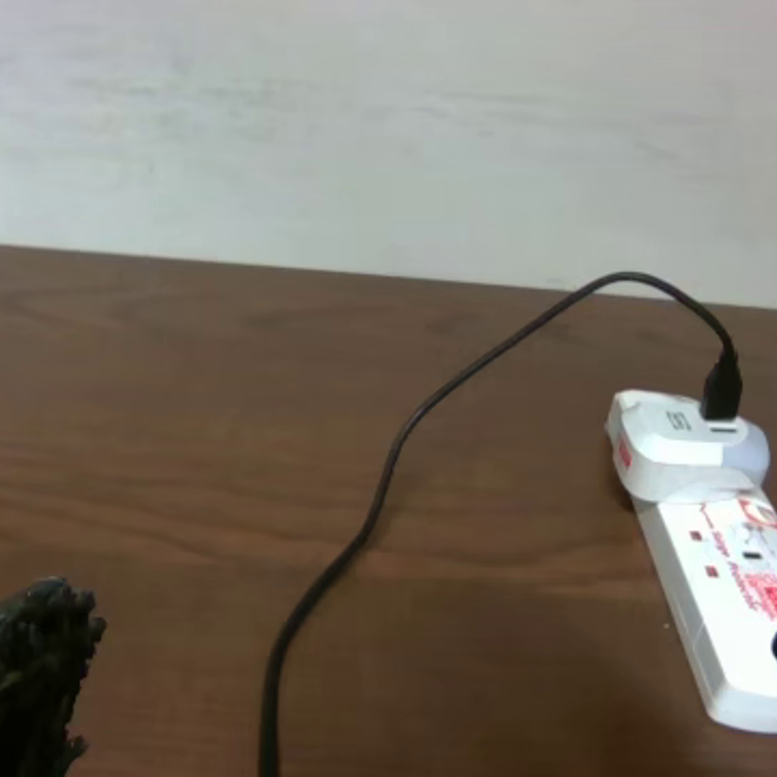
Prompt: For the next grasp on the white adapter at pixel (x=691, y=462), shift left or shift right? Format: JSON
Response: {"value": "right"}

Prompt: What depth would a depth sensor at the camera report for the white adapter in cm? Format: JSON
Response: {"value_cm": 32.4}

